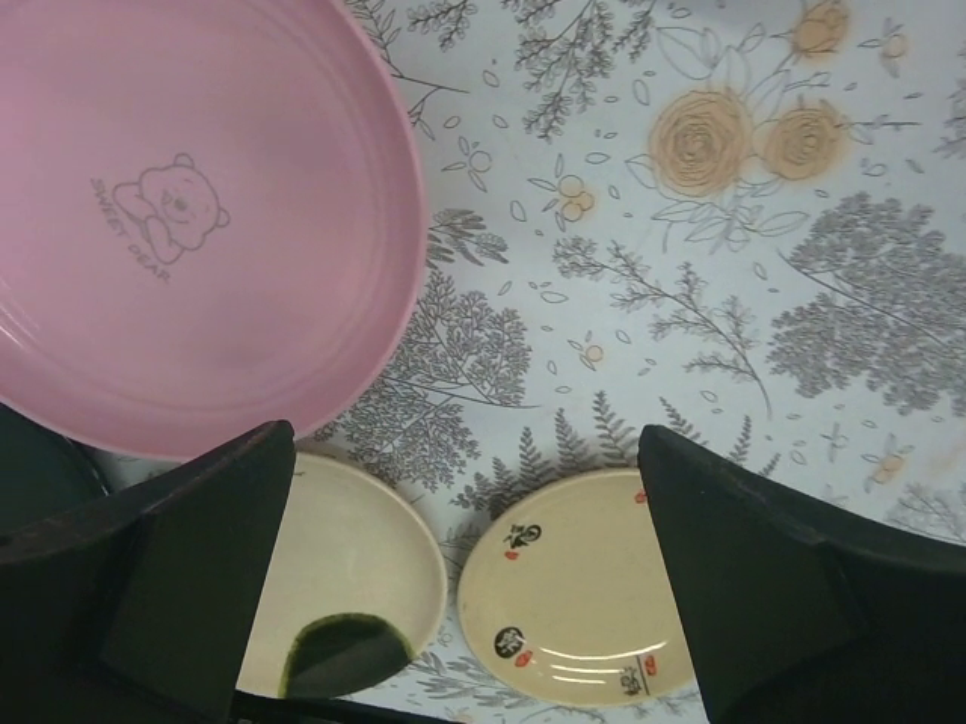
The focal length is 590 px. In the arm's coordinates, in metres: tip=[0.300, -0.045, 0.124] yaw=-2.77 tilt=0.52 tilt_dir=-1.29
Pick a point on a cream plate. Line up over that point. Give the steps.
Cream plate: pixel (568, 611)
Where the gripper would land: (455, 320)
Error right in the image ≈ 0.058 m
Error up in the image ≈ -0.161 m
Image right, in the arm's axes = (cos(yaw), sin(yaw)) = (cos(-2.77), sin(-2.77)) = (-0.932, -0.363)
Image up, in the arm's axes = (-sin(yaw), cos(yaw)) = (0.363, -0.932)
Move = error right · image right + error up · image up = 0.058 · (-0.932, -0.363) + (-0.161) · (0.363, -0.932) = (-0.112, 0.129) m
Goal = tip + move = (0.300, -0.045) + (-0.112, 0.129) = (0.188, 0.084) m
Length of the move = √((-0.112)² + 0.129²) = 0.171 m
Lined up to begin with (within 0.02 m)? 0.171 ≥ 0.02, so no
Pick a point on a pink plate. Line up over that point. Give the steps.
Pink plate: pixel (213, 211)
Where the gripper would land: (455, 320)
Error right in the image ≈ -0.095 m
Error up in the image ≈ 0.046 m
Image right, in the arm's axes = (cos(yaw), sin(yaw)) = (cos(-2.77), sin(-2.77)) = (-0.932, -0.363)
Image up, in the arm's axes = (-sin(yaw), cos(yaw)) = (0.363, -0.932)
Move = error right · image right + error up · image up = -0.095 · (-0.932, -0.363) + 0.046 · (0.363, -0.932) = (0.105, -0.008) m
Goal = tip + move = (0.300, -0.045) + (0.105, -0.008) = (0.405, -0.053) m
Length of the move = √(0.105² + (-0.008)²) = 0.105 m
Lined up to begin with (within 0.02 m)? 0.105 ≥ 0.02, so no
